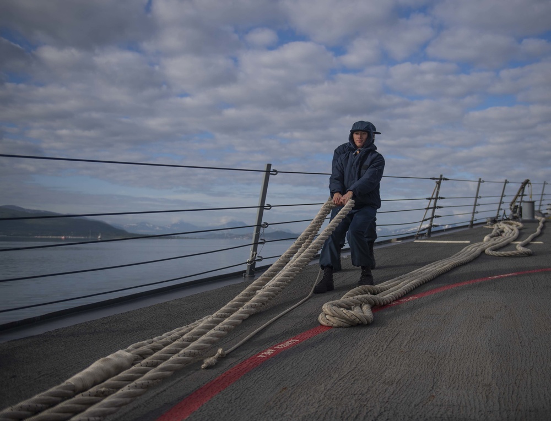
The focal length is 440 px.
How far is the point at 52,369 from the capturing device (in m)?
1.97

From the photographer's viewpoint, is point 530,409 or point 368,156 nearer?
point 530,409

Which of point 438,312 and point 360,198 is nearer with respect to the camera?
point 438,312

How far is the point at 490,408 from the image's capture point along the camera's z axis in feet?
4.99

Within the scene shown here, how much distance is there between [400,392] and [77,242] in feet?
7.90

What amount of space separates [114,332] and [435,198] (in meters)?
6.36

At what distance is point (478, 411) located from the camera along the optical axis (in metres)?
1.49

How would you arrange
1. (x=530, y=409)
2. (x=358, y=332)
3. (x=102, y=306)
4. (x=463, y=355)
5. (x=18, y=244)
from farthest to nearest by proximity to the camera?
(x=18, y=244)
(x=102, y=306)
(x=358, y=332)
(x=463, y=355)
(x=530, y=409)

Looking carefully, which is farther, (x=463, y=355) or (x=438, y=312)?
(x=438, y=312)

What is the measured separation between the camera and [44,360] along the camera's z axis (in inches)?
81.8

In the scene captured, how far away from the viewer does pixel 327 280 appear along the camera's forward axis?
354cm

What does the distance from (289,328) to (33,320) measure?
160 cm

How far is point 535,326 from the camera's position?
2451mm

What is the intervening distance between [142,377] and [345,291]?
6.95 feet

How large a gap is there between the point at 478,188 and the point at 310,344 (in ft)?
28.9

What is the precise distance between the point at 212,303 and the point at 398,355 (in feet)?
5.19

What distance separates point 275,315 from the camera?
2.83 m

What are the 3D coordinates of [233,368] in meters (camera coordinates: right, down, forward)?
(-0.18, 0.70, 1.93)

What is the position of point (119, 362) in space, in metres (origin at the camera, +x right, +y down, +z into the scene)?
(-0.65, 0.64, 1.83)

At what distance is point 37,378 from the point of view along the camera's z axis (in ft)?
6.08

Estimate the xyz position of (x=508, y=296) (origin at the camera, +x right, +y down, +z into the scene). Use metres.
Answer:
(1.67, 0.62, 3.14)

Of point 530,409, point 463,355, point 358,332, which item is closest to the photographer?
point 530,409

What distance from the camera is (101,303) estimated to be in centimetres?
319
